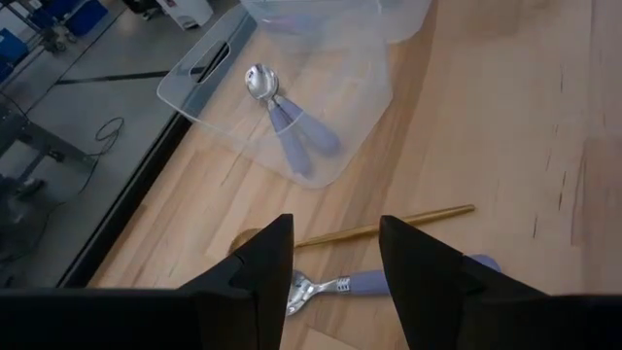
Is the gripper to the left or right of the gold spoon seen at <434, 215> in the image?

Left

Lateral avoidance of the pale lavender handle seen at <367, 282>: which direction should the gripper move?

Left

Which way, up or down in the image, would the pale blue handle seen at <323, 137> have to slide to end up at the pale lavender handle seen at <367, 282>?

Down

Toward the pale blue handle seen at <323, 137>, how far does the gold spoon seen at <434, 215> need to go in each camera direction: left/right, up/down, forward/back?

Left by 7.2 cm, up by 6.1 cm, forward by 7.5 cm

